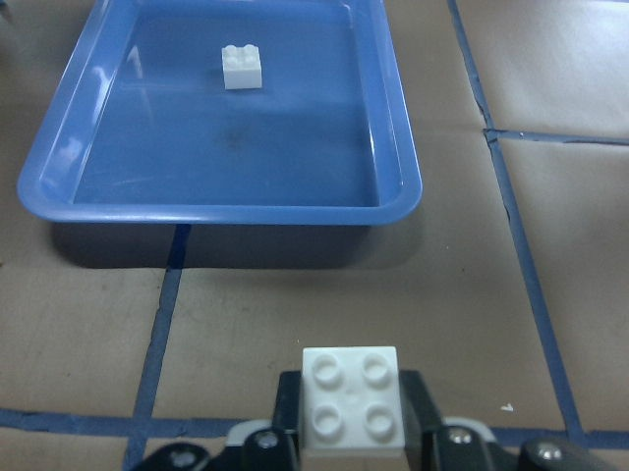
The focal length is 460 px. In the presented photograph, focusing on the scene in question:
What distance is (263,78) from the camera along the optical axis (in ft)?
1.35

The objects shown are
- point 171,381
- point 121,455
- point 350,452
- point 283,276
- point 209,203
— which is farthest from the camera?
point 209,203

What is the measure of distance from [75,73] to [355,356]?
0.33 m

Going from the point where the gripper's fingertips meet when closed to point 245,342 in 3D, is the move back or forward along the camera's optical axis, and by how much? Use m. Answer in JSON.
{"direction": "forward", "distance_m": 0.111}

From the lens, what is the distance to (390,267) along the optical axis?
12.08 inches

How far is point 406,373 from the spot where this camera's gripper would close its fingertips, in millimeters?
22

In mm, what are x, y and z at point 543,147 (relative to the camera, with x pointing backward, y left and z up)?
(-383, -190, 74)

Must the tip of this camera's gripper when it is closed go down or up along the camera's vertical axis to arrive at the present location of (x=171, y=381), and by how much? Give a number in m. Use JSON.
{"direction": "down", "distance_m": 0.024}

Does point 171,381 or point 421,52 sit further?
point 421,52

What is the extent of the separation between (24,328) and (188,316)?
9.4cm

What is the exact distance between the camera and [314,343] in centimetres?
27.3

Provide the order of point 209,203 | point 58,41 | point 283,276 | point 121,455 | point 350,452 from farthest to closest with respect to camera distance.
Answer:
point 58,41, point 209,203, point 283,276, point 121,455, point 350,452

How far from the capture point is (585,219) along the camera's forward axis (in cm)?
34.2

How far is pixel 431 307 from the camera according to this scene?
0.958 feet

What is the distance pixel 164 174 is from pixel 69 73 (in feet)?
0.38

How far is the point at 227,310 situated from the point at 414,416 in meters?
0.17

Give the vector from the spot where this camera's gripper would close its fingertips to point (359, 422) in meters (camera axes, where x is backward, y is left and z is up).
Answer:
(0.018, -0.001, -0.001)

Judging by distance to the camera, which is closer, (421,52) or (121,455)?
(121,455)

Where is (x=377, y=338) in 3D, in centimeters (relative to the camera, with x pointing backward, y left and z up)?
(-27.8, -3.7, -6.2)

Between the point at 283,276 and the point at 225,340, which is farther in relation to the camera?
the point at 283,276

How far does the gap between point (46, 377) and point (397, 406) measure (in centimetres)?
20.8

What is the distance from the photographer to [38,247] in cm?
29.8

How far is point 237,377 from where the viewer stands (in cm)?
25.9

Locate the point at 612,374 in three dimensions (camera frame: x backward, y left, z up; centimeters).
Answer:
(-27.4, -17.9, -8.4)

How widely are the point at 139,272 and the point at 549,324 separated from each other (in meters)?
0.26

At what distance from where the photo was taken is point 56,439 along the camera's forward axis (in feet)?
0.77

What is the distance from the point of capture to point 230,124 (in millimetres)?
375
